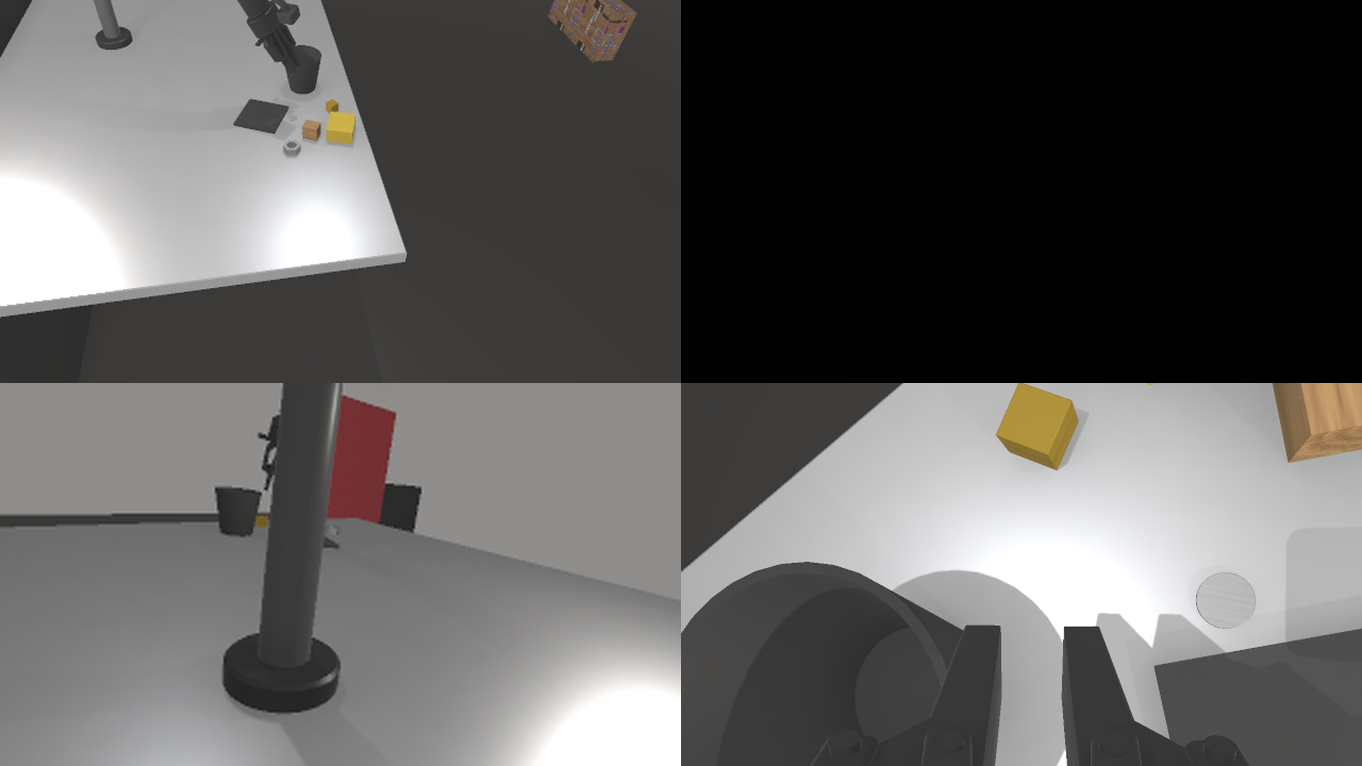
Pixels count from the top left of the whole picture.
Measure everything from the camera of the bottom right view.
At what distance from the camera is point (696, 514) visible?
4.015 feet

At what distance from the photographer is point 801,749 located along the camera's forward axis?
0.656ft

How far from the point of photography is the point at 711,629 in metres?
0.161

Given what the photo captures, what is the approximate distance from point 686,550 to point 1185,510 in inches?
50.37

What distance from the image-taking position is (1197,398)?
217 millimetres

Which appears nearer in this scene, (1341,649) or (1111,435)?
(1341,649)

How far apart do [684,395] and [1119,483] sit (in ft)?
4.462

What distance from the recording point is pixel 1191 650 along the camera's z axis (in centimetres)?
20.9

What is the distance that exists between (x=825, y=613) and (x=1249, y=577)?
0.152 m

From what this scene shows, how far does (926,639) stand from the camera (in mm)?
141

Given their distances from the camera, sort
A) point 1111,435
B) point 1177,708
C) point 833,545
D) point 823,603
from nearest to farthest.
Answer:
point 823,603 → point 1177,708 → point 1111,435 → point 833,545

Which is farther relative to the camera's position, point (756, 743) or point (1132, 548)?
point (1132, 548)

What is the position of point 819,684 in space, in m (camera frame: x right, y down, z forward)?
(-0.077, 0.042, 0.213)

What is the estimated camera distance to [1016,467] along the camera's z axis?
0.231 m

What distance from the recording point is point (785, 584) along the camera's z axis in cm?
15.9

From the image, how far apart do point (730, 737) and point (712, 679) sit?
0.069 ft

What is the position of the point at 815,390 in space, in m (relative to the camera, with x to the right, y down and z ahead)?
(-0.435, -0.388, 1.187)
